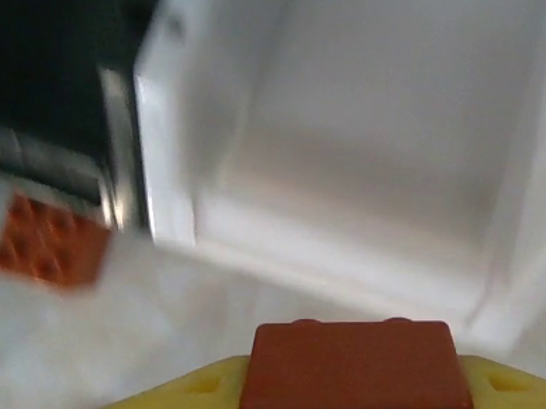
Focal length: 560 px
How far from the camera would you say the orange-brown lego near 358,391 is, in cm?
About 7.6 cm.

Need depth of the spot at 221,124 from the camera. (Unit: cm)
It's 18.4 cm away.

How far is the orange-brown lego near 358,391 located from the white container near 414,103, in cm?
Close to 15.1 cm.

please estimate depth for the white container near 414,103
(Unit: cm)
20.6 cm or so.

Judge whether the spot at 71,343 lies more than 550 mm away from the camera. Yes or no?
no

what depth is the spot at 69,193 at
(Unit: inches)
It's about 7.5 in away.

